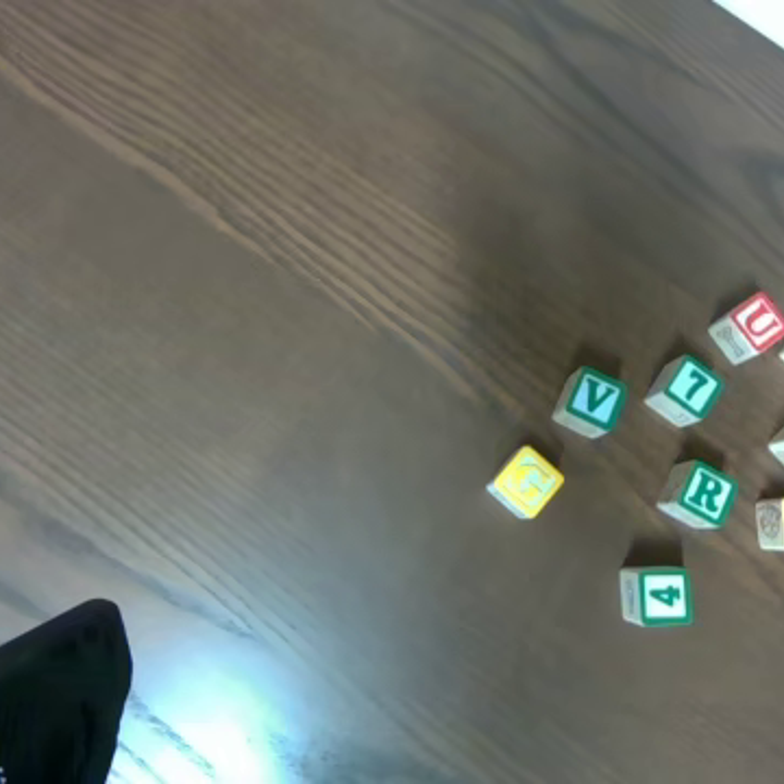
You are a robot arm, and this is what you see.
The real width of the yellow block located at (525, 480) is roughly 30 millimeters.
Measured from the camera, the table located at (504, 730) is 396 millimeters away.
